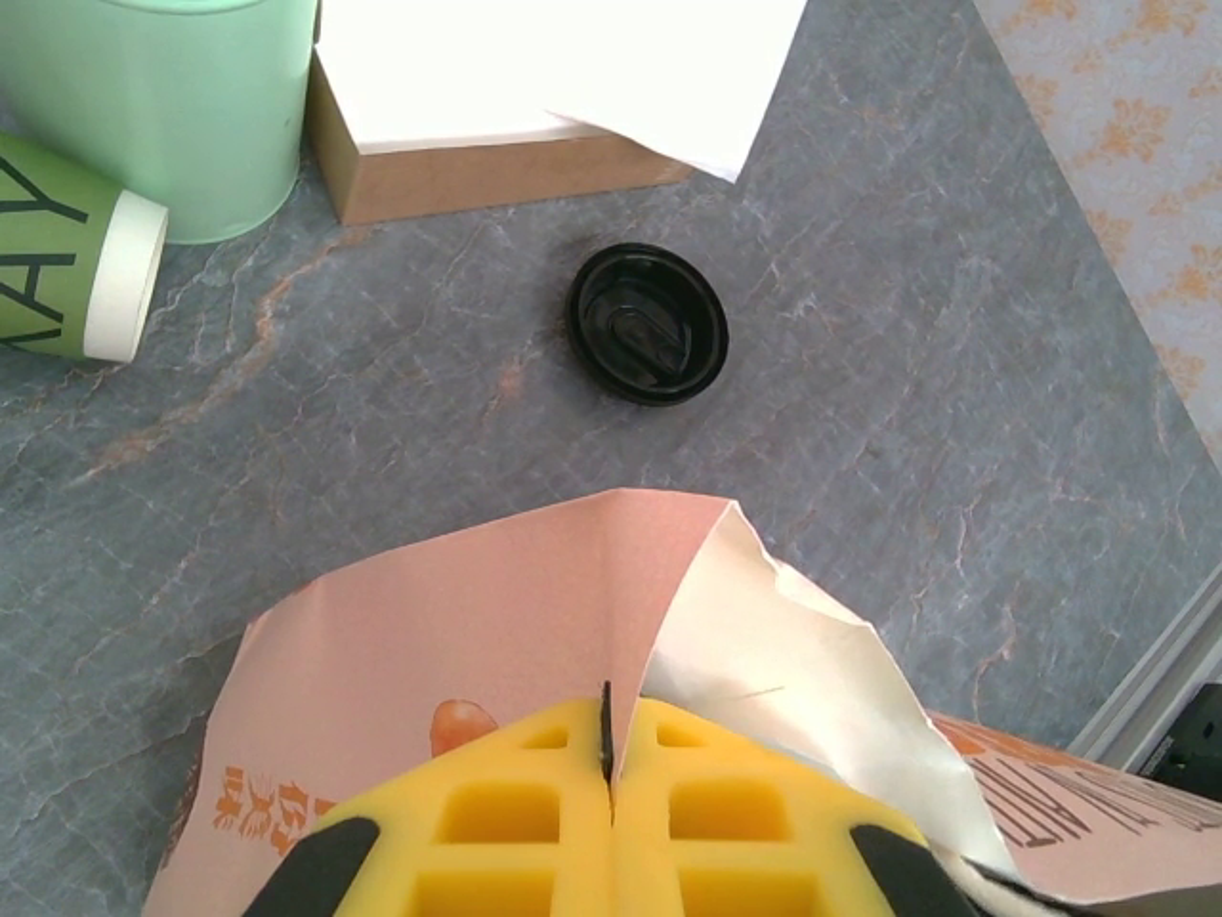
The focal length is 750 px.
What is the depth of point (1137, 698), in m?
0.520
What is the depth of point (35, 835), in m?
0.256
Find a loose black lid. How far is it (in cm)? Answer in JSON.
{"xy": [648, 321], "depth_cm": 40.9}
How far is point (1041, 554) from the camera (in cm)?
51.5
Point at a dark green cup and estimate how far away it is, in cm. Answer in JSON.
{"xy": [67, 249], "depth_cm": 24.2}
